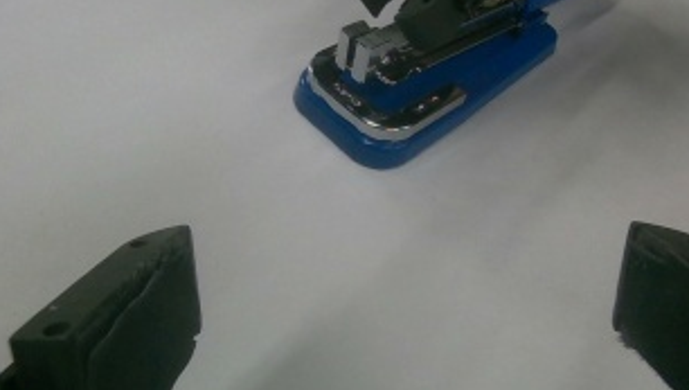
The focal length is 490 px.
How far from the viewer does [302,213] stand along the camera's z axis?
172 millimetres

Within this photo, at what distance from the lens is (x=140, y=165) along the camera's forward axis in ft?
0.582

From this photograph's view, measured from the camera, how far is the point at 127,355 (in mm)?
69

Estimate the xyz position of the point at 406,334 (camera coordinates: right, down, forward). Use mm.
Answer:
(19, 43, 148)

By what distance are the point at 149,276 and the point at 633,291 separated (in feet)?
0.268

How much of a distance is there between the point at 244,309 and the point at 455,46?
13.3cm

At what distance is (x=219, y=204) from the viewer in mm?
171

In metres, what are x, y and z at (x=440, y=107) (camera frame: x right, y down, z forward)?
(0.037, -0.034, 0.192)

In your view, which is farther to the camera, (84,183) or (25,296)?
(84,183)

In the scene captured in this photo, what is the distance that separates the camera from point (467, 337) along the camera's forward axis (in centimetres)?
15.0

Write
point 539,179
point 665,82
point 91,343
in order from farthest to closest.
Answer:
point 665,82
point 539,179
point 91,343

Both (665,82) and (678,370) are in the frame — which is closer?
(678,370)

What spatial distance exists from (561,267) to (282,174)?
4.16 inches

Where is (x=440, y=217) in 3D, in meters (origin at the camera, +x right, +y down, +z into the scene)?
(0.035, 0.008, 0.177)

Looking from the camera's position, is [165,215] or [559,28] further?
[559,28]

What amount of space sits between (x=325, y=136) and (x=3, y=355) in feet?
0.411

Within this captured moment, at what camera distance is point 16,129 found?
18.2 centimetres

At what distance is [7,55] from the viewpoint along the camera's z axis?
8.09 inches

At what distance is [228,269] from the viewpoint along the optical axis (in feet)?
0.512

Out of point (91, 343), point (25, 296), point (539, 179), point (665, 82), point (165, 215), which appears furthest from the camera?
point (665, 82)

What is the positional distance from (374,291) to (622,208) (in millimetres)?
109

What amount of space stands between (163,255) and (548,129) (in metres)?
0.183

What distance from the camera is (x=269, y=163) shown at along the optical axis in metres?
0.185
